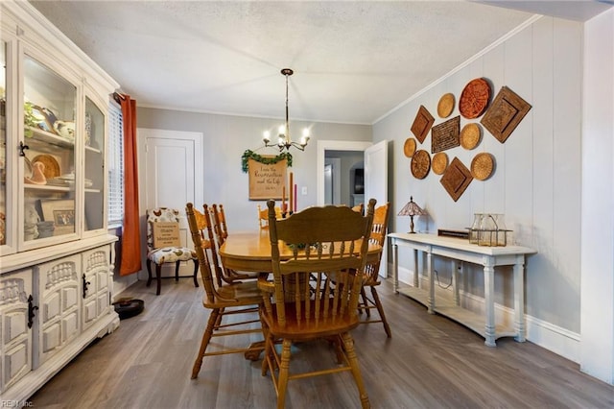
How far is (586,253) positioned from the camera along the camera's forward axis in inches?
66.9

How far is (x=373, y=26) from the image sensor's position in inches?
82.4

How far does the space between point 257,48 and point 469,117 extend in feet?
6.68

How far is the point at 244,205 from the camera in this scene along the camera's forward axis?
13.9ft

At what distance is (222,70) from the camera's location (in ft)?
9.22

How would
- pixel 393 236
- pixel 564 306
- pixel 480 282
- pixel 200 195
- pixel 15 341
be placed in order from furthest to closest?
pixel 200 195 → pixel 393 236 → pixel 480 282 → pixel 564 306 → pixel 15 341

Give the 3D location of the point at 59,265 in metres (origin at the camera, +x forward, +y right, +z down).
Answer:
(1.71, -1.51, 0.37)

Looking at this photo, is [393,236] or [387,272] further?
[387,272]

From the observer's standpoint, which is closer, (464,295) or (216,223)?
(216,223)

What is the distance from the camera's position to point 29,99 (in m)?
1.61

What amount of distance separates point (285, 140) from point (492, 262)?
82.3 inches

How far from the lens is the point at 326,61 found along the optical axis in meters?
2.62

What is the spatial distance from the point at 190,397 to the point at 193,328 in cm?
93

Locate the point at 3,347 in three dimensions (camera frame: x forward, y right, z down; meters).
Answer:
(1.33, -1.44, 0.68)

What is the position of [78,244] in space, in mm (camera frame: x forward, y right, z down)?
(1903, -1558, 271)

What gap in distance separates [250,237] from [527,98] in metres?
2.46

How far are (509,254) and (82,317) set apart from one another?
3.05 metres

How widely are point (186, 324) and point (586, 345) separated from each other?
2852 millimetres

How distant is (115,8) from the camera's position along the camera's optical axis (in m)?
1.90

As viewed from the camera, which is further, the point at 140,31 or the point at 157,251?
the point at 157,251

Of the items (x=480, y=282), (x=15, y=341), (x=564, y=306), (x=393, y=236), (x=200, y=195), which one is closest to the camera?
(x=15, y=341)

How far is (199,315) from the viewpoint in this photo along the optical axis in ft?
8.64

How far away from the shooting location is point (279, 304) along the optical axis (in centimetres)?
127
